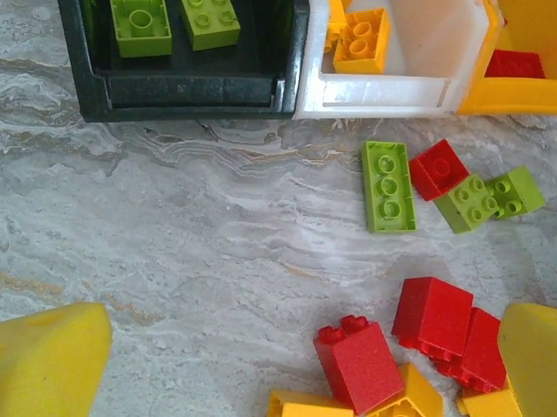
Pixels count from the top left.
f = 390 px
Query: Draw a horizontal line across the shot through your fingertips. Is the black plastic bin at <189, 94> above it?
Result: yes
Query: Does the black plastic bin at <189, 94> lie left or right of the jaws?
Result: left
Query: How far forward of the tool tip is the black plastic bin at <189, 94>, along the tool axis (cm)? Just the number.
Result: 15.0
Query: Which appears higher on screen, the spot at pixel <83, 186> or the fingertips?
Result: the spot at pixel <83, 186>
